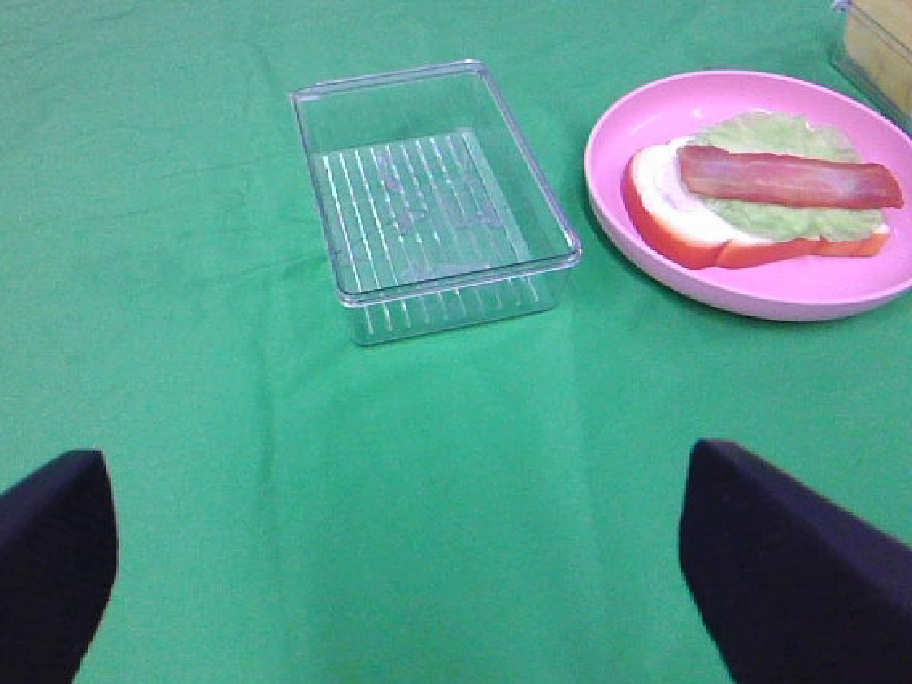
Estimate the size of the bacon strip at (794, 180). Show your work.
Real size ≈ 12.6 cm
Endpoints: (681, 168), (899, 192)
Apparent size = √((899 - 681)² + (192 - 168)²) = 219 px
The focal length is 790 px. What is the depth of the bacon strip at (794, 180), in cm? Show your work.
Depth = focal length × real size / apparent size = 790 × 12.6 / 219 = 45.5 cm
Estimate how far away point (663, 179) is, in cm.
49.4
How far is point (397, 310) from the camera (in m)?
0.434
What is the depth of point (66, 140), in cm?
57.0
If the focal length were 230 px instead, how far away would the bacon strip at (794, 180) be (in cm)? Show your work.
Depth = focal length × real size / apparent size = 230 × 12.6 / 219 = 13.2 cm
